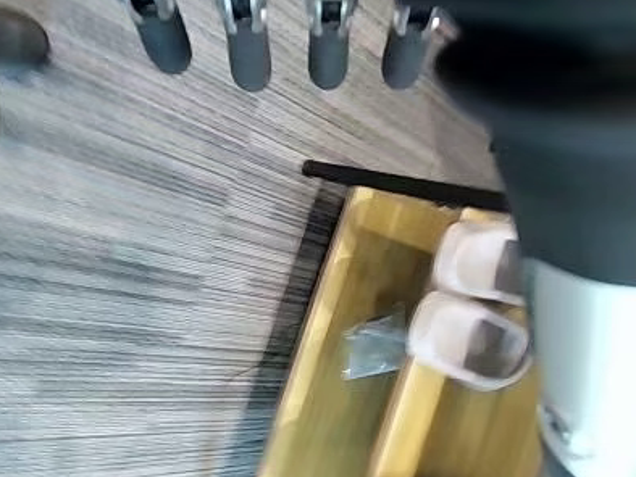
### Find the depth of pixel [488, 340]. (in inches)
That's 22.5 inches.

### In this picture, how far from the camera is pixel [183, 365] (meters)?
Pixel [183, 365] sits about 0.708 meters away.

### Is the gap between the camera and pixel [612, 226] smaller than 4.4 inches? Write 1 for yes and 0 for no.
1

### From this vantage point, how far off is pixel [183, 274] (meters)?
Roughly 0.682 meters from the viewpoint.

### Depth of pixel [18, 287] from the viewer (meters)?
Around 0.566 meters.

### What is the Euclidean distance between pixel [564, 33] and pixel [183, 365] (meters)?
~0.713 meters

